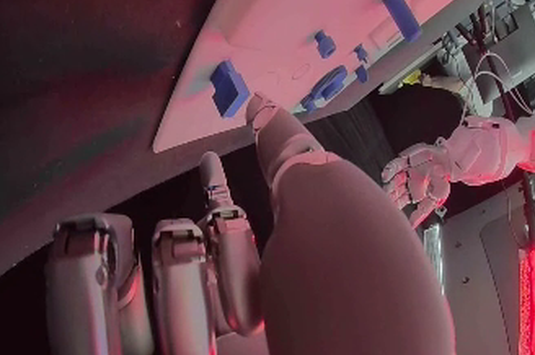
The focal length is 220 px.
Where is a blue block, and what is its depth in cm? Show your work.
Pixel: (230, 93)
Opposite edges: (212, 96), (243, 81)
Size in the image = √((243 − 212)² + (96 − 81)²) = 34 px
Actual size ≈ 2.1 cm
Distance from the camera = focal length × actual size / size in the image = 220 × 2.1 / 34 = 13.6 cm
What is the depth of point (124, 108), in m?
0.112
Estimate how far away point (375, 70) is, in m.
0.458
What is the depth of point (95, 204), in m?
0.176
